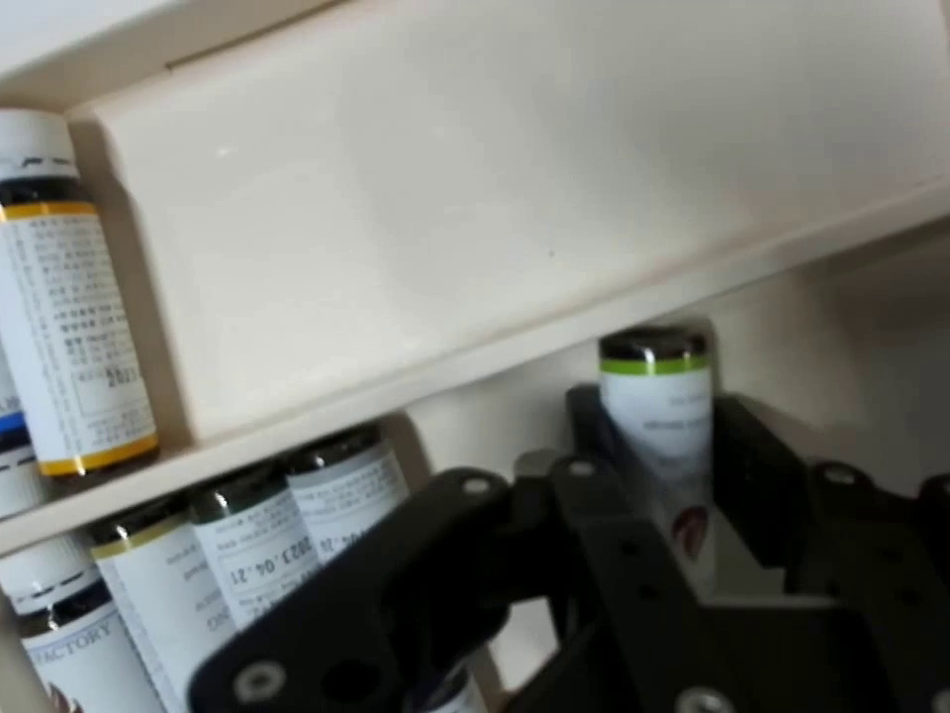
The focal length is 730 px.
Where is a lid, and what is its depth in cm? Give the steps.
Position in the image: (11, 145)
Opposite edges: (7, 109), (14, 179)
Size in the image = sqrt((14 - 7)**2 + (179 - 109)**2) = 70 px
True size ~ 1.5 cm
Depth = focal length * true size / size in the image = 730 * 1.5 / 70 = 15.6 cm
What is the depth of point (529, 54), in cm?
16.2
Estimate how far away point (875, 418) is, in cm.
17.1
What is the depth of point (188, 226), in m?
0.173
